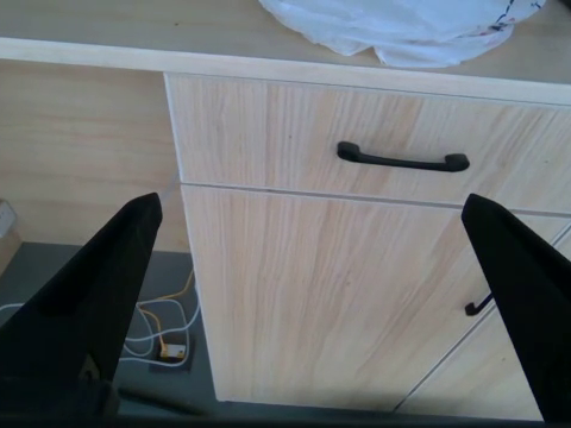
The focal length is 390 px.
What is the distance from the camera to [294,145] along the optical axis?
0.382 m

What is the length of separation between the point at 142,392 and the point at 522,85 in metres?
1.102

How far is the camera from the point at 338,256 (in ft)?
1.691

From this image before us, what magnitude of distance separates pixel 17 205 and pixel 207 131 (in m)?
1.085

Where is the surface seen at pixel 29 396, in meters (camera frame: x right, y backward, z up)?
(-0.043, -0.066, -0.031)

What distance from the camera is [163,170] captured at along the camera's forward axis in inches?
41.83

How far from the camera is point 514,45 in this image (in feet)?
1.225

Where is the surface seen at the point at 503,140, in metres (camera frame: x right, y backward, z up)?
(0.205, -0.375, 0.068)

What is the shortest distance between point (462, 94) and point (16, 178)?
46.31 inches

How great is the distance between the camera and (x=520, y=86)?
13.09 inches

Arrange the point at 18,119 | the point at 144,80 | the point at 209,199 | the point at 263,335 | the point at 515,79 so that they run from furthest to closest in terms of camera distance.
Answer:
the point at 18,119
the point at 144,80
the point at 263,335
the point at 209,199
the point at 515,79

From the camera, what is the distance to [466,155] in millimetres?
388

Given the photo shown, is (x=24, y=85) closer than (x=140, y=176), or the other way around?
(x=24, y=85)

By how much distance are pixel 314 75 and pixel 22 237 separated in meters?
1.320

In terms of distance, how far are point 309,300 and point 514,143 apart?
1.144ft

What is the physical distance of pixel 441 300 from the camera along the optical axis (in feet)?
1.942

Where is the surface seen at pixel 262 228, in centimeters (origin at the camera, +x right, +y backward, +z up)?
(-2.7, -47.6, -1.8)

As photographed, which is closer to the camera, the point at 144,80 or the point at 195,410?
the point at 144,80

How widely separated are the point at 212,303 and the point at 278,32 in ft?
1.351

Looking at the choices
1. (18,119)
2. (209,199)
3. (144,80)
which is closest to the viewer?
(209,199)

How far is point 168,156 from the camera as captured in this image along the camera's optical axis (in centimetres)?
102.2

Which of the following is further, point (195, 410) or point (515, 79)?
point (195, 410)

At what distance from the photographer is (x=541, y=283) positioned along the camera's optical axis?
90 millimetres
